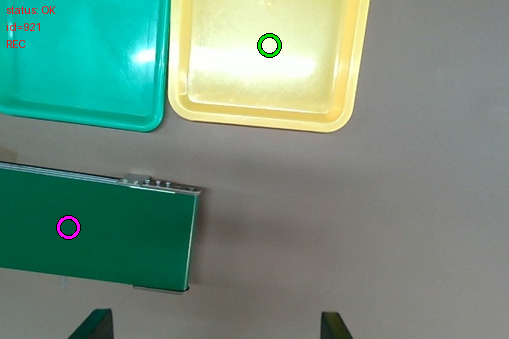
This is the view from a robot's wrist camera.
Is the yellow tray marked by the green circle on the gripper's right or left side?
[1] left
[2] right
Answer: 2
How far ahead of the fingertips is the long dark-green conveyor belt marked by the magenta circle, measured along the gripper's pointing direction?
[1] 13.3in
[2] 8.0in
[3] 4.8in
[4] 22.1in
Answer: 1
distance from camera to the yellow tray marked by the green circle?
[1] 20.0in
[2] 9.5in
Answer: 1
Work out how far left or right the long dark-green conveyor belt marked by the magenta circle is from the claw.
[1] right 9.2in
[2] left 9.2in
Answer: 2
